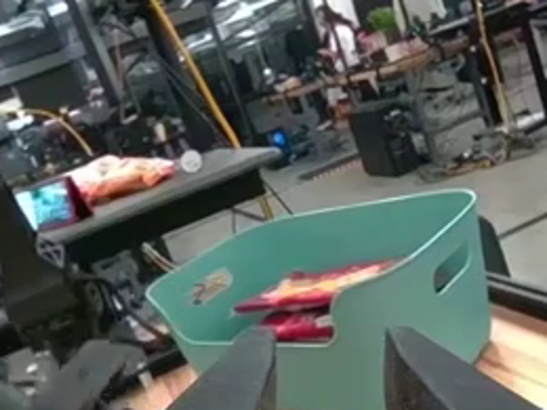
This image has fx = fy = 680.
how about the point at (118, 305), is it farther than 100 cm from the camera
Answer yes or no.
no
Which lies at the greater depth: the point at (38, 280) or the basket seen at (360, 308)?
the point at (38, 280)
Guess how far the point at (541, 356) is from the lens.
about 49.9 cm
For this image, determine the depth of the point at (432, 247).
about 47.1 cm
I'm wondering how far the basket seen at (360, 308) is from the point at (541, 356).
about 15.2 cm
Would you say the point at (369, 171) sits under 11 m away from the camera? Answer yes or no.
yes
